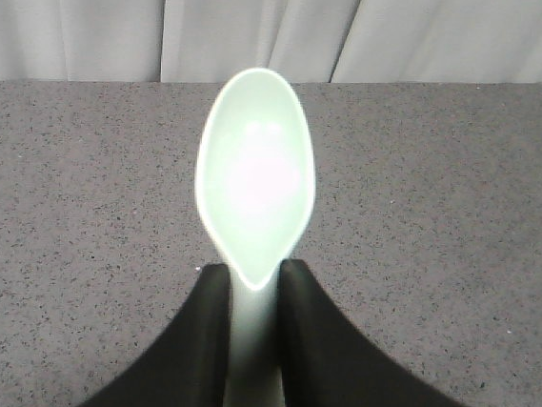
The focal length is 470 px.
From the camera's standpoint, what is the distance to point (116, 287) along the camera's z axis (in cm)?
40.7

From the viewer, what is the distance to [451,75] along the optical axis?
690 millimetres

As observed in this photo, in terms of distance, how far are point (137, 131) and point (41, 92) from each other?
0.121 metres

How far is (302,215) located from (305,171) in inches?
0.50

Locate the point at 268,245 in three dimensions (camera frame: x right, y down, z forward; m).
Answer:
(-0.001, 0.011, 0.127)

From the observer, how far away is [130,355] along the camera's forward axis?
0.378m

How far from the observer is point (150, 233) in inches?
17.55

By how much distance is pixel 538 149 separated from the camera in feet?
2.082

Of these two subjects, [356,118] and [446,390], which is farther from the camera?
[356,118]

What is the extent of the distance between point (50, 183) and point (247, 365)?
404 mm

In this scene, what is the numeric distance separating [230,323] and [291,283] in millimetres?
19

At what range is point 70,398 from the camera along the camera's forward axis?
1.152 ft

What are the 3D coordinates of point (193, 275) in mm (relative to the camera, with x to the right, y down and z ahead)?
(-70, 66, 429)

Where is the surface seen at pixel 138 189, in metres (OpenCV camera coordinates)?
(-0.135, -0.014, 0.474)

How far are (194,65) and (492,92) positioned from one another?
1.418ft

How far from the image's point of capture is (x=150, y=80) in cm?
57.1

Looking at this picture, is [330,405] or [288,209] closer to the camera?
[330,405]

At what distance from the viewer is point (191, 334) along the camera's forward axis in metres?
0.084

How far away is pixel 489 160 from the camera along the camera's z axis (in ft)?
1.978

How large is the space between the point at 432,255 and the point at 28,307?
1.247 ft

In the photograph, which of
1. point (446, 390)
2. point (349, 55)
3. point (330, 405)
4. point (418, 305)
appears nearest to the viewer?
point (330, 405)

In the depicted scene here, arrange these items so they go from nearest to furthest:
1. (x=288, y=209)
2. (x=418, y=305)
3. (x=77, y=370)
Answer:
1. (x=288, y=209)
2. (x=77, y=370)
3. (x=418, y=305)

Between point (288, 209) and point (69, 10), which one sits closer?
point (288, 209)
